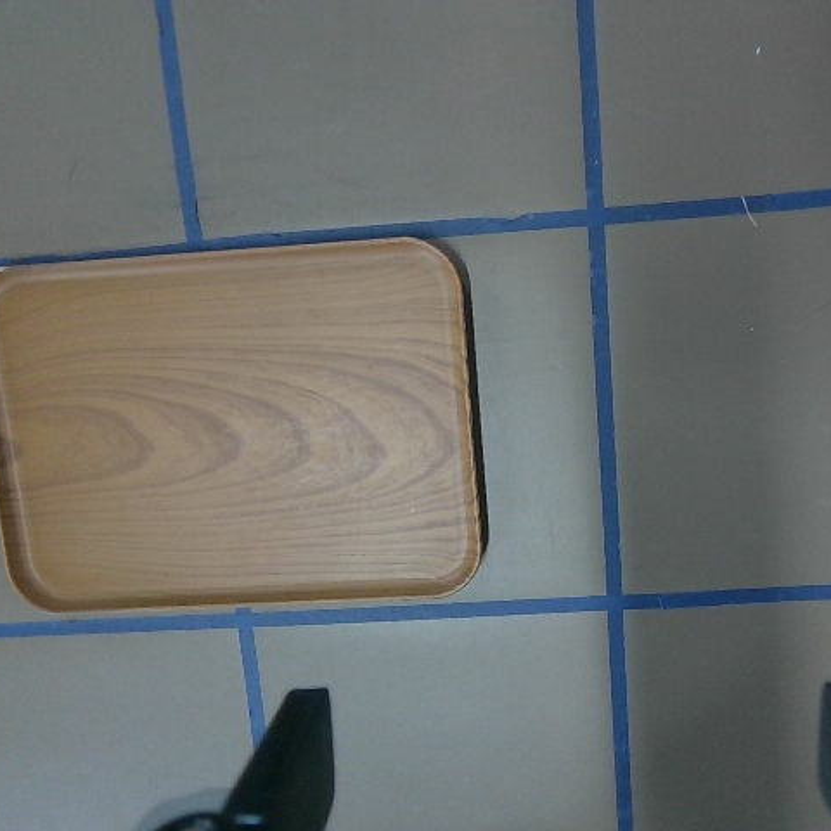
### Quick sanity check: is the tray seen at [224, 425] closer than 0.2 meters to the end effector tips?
No.

